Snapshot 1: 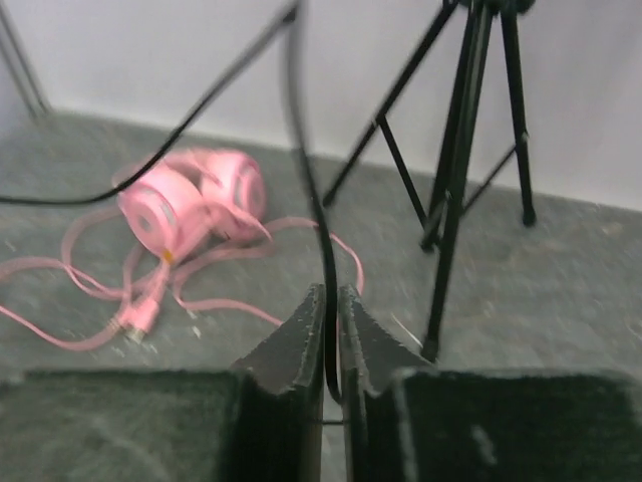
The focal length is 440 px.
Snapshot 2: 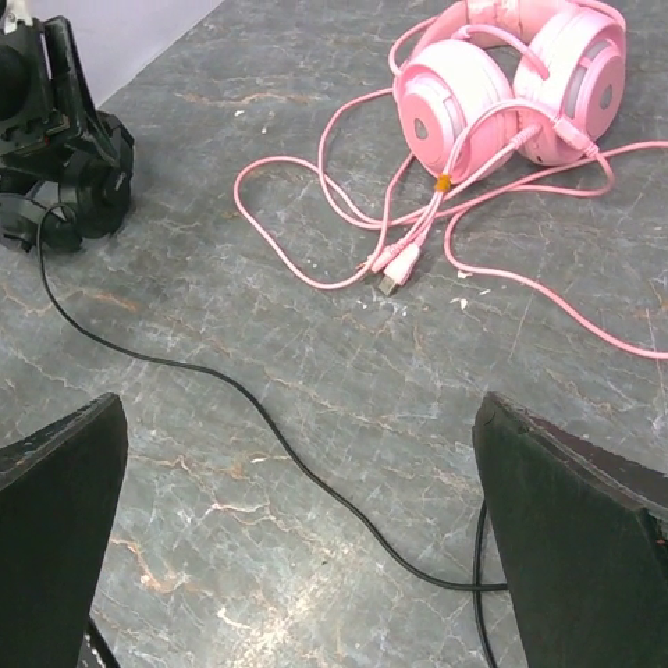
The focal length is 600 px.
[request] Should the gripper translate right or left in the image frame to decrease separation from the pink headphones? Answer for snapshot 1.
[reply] left
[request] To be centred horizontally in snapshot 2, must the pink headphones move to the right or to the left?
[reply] left
